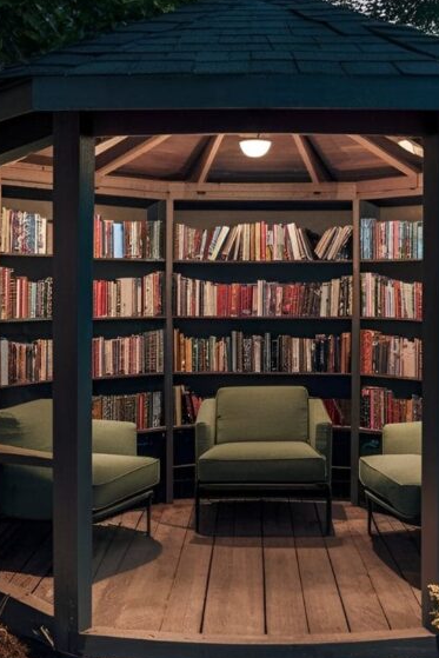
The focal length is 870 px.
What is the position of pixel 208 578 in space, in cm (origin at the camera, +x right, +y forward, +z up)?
(-6, 494, -138)

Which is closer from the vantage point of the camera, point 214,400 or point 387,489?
point 387,489

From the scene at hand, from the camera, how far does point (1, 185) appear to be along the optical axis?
19.9 feet

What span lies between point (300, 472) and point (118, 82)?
2912mm

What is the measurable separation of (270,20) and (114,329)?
3115 millimetres

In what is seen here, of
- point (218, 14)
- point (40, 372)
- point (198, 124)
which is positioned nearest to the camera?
point (198, 124)

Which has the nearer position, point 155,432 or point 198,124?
point 198,124

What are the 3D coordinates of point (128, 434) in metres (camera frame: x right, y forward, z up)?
(-0.61, 5.98, -0.71)

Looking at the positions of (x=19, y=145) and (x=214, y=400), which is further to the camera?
(x=214, y=400)

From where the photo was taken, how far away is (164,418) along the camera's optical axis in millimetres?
6948

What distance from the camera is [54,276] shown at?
13.5 ft

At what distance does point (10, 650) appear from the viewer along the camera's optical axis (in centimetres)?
424

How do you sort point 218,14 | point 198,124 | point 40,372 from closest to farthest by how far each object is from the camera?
point 198,124 → point 218,14 → point 40,372

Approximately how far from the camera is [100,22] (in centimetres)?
778

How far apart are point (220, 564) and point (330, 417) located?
1905 mm

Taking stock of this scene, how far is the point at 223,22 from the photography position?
4.75 metres

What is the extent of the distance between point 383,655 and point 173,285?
3535 millimetres

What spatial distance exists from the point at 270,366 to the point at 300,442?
0.81 m

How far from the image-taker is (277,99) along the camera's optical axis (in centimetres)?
381

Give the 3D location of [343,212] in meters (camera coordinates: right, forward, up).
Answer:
(1.02, 7.15, 0.97)

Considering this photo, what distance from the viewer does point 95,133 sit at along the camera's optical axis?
410 centimetres

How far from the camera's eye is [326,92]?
3.80 m

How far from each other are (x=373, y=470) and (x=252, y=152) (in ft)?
7.18
